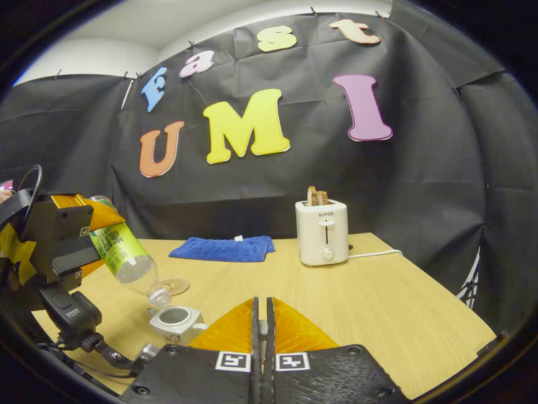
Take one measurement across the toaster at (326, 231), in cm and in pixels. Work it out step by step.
Physical span ≈ 12.6 cm
Edges: (297, 233), (347, 231)
Span in pixels = √((347 − 297)² + (233 − 231)²) = 50 px
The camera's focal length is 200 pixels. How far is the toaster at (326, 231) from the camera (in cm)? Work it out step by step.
Distance = focal length × physical span ÷ span in pixels = 200 × 12.6 ÷ 50 = 50.4 cm
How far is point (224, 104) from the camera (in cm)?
75.9
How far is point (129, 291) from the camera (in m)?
0.40
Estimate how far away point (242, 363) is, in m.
0.06
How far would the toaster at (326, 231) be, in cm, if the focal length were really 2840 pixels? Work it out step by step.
Distance = focal length × physical span ÷ span in pixels = 2840 × 12.6 ÷ 50 = 715.7 cm
